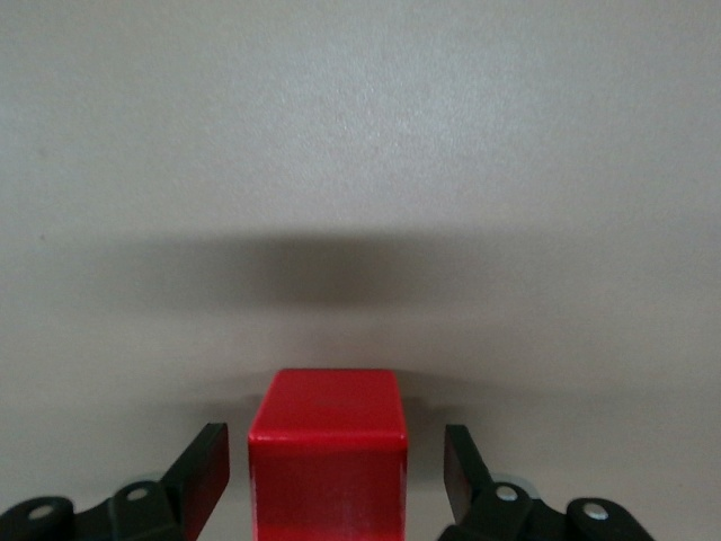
Q: What's the as-the-crow-flies distance from the red block at column 326, row 451 to pixel column 448, row 365? In millimetres, please. A rough figure will do.
A: 67
Q: Is the red block at column 326, row 451 at less than 75 mm from the camera? (yes/no)
A: no
Q: Is pixel column 130, row 103 nearer to the camera than pixel column 232, row 416, or the other way round?
A: pixel column 130, row 103
Q: how far away is pixel column 486, row 56 from the camera in this shot
In millimetres, please. A rough figure will do.
A: 157
Q: Could you estimate how far pixel column 321, row 207 is from the camera? In millimetres, please. A rough figure will do.
A: 167
Q: Guess how far pixel column 448, row 365 is from the lens. In millimetres, please. A rough figure will do.
A: 180
Q: Can you tell how far pixel column 543, row 192 is from the camera? In millimetres, please. A rough figure will do.
A: 167
